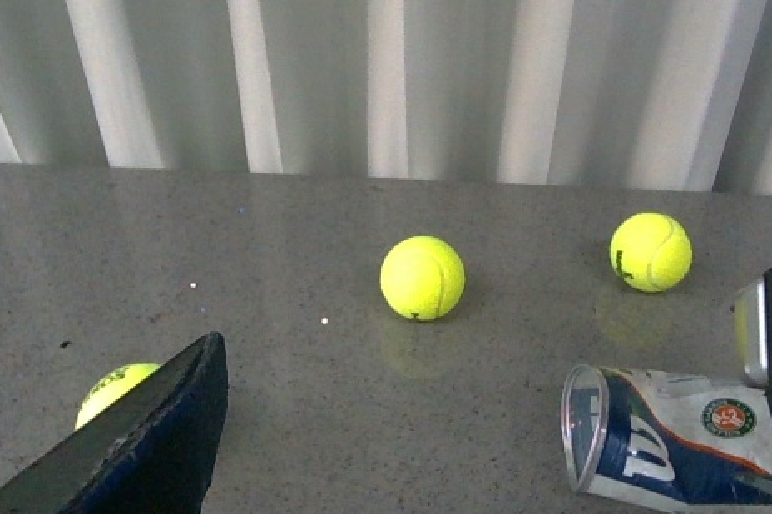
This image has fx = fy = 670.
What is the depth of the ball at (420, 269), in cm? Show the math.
Physical span ~ 6.7 cm
Opposite edges: (415, 236), (429, 320)
Apparent span = sqrt((429 - 415)**2 + (320 - 236)**2) = 85 px
Depth = focal length * physical span / apparent span = 670 * 6.7 / 85 = 52.8 cm
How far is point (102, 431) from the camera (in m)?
0.076
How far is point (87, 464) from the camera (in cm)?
7.1
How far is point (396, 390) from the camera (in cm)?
47.4
